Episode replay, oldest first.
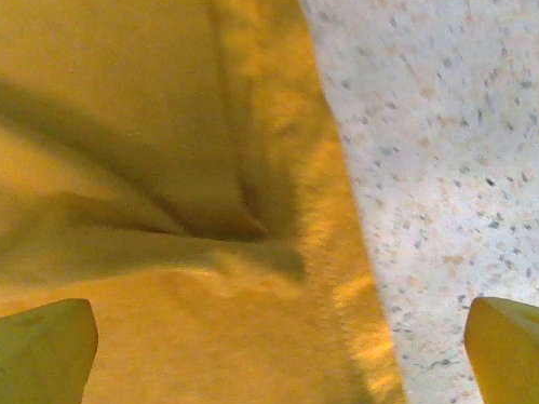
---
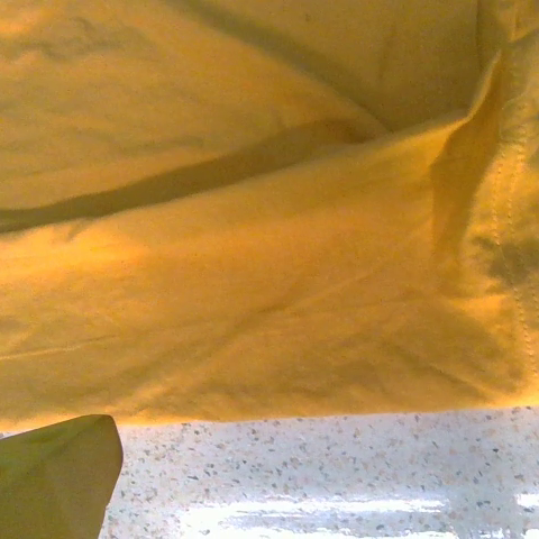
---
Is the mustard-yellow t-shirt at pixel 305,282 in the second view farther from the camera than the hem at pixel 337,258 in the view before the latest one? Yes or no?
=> yes
